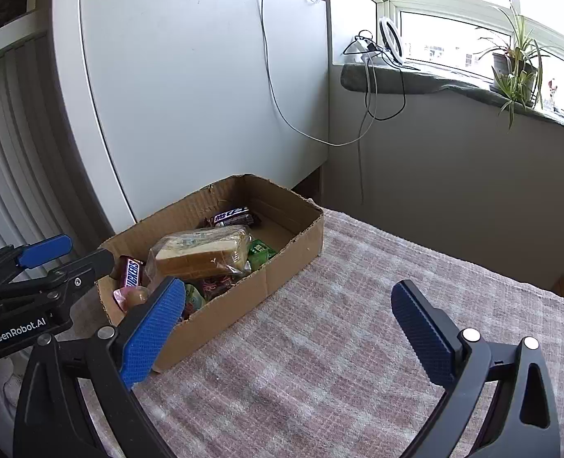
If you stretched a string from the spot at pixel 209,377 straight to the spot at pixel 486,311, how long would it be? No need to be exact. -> Approximately 319 millimeters.
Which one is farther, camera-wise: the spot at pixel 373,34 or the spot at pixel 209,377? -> The spot at pixel 373,34.
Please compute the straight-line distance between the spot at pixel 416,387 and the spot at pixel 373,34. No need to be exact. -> Approximately 1169 millimeters.
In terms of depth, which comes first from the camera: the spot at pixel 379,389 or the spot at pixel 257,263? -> The spot at pixel 379,389.
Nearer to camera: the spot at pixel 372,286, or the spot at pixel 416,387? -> The spot at pixel 416,387.
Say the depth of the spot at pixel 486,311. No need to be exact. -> Approximately 222 millimeters.
